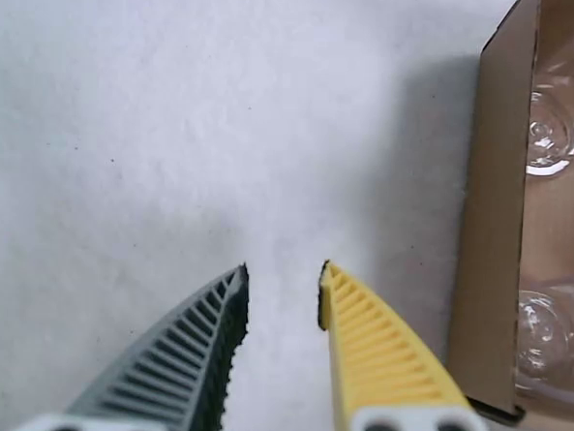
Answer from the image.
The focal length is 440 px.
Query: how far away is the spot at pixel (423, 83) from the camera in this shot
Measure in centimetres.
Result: 19.1cm
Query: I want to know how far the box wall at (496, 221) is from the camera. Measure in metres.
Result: 0.146m
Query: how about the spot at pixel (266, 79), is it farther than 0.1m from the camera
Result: yes
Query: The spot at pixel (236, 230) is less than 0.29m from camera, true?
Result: yes
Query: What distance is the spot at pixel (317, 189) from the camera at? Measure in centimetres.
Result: 17.9cm
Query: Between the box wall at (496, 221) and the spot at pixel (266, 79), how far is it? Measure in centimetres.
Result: 10.9cm
